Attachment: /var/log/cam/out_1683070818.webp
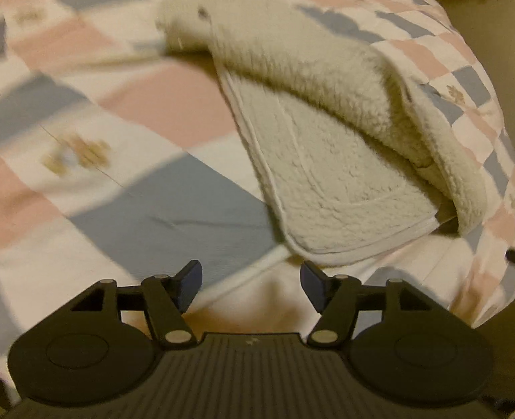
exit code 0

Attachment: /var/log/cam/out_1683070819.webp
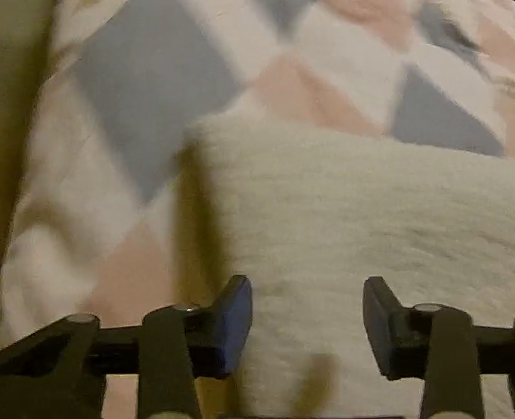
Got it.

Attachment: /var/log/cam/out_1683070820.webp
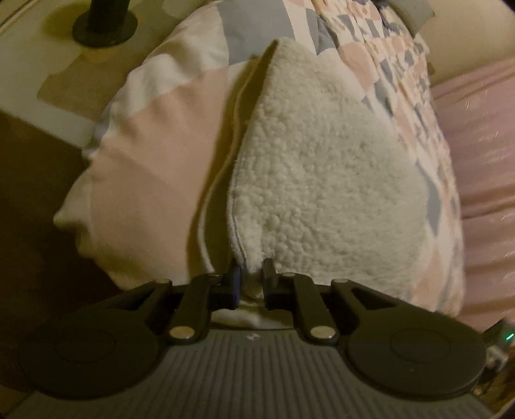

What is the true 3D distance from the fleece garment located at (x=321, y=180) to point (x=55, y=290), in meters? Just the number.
0.738
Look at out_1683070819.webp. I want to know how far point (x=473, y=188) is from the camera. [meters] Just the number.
0.265
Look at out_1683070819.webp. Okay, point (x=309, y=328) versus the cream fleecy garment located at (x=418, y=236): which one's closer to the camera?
point (x=309, y=328)
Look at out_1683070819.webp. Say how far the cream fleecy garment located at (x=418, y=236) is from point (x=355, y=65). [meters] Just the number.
0.255
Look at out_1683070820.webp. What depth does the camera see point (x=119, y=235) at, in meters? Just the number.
0.149
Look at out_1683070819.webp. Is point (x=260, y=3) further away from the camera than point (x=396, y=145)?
yes
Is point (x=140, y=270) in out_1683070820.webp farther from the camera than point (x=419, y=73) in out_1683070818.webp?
no
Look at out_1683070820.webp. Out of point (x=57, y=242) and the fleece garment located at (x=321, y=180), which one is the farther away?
point (x=57, y=242)
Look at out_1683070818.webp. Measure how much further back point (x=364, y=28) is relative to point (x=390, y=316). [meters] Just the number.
0.302
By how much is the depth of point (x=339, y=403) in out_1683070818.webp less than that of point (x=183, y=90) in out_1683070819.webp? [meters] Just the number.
0.270
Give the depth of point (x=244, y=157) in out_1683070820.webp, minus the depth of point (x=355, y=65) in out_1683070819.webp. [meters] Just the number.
-0.291
